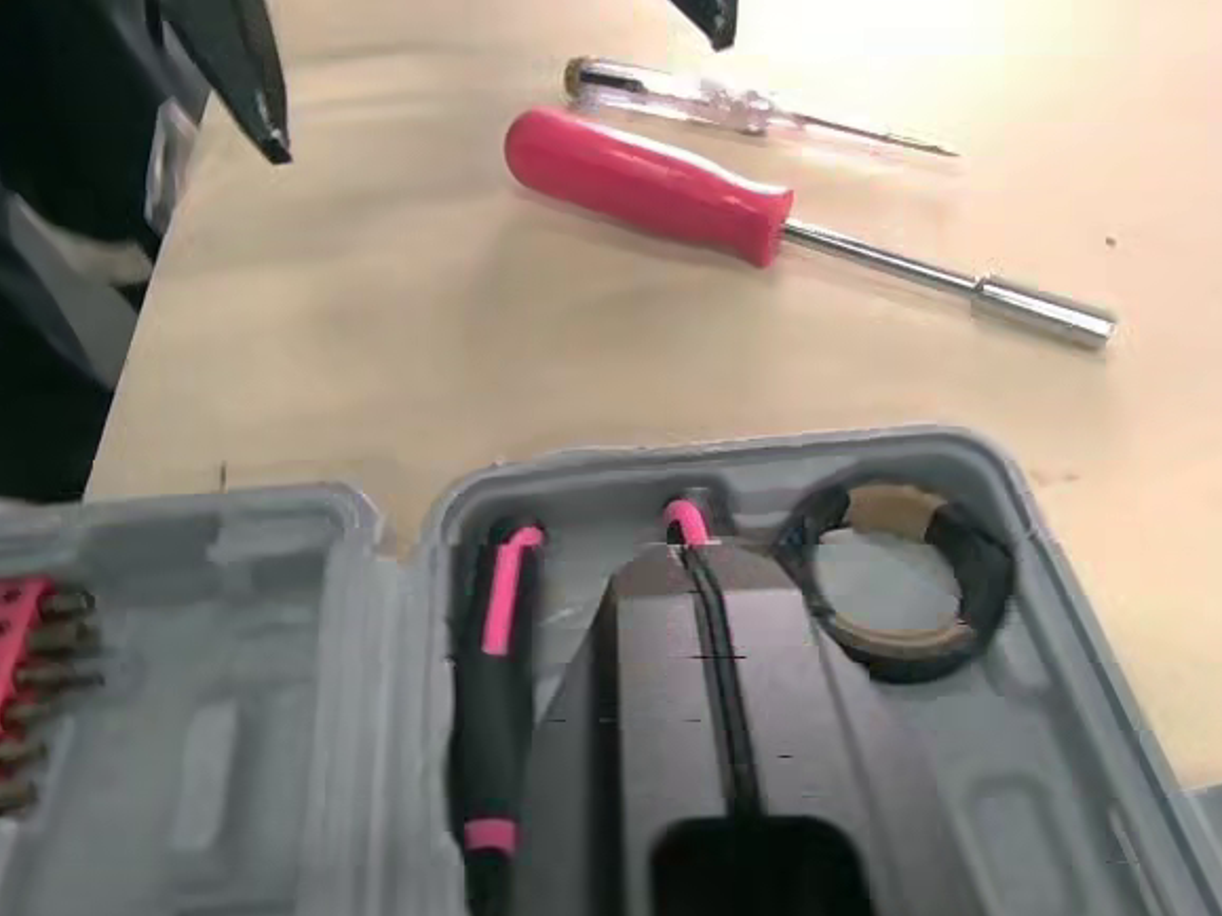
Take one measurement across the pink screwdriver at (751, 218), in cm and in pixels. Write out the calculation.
Physical span ≈ 17.3 cm
Opposite edges: (508, 138), (1109, 338)
Span in the image = √((1109 - 508)² + (338 - 138)²) = 633 px
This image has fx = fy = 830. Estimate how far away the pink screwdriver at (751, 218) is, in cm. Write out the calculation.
Distance from the camera = focal length × physical span / span in the image = 830 × 17.3 / 633 = 22.7 cm
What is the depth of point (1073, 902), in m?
0.131
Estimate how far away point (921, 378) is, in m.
0.208
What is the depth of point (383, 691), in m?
0.143
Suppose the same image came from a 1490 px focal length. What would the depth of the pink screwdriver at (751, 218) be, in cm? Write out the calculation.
Distance from the camera = focal length × physical span / span in the image = 1490 × 17.3 / 633 = 40.7 cm
